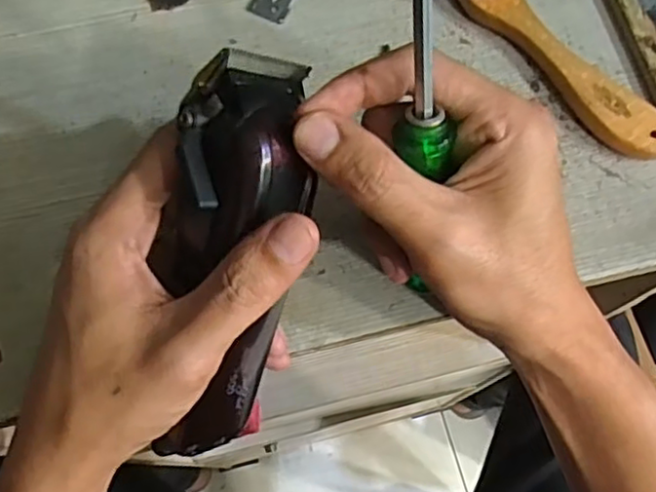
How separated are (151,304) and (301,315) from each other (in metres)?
0.087

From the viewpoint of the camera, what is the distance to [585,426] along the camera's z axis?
0.280 metres

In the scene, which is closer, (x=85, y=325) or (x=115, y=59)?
(x=85, y=325)

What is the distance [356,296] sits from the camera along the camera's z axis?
31.4 cm

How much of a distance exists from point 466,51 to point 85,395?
0.257 metres

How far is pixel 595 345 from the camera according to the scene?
0.263m

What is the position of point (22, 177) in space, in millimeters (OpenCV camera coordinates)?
(-154, -34, 334)

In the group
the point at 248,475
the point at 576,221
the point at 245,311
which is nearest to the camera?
the point at 245,311

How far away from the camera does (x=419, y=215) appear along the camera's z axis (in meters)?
0.232

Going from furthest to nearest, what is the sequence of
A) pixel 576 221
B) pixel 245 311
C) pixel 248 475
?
pixel 248 475, pixel 576 221, pixel 245 311

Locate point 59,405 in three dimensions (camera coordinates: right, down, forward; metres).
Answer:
(-0.097, 0.058, 0.238)

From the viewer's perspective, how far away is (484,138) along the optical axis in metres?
0.237

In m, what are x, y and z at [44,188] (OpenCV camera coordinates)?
(-0.143, -0.029, 0.332)

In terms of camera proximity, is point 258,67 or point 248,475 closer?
point 258,67

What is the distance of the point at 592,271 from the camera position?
12.42 inches

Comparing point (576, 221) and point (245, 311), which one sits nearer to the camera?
point (245, 311)

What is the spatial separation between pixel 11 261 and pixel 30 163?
0.054 meters

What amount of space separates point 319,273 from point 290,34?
5.39 inches

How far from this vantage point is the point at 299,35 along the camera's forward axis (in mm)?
360

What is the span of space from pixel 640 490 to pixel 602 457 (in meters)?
0.021

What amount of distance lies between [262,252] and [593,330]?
0.456 feet

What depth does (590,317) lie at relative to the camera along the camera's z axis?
264mm

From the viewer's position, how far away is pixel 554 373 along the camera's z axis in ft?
0.878
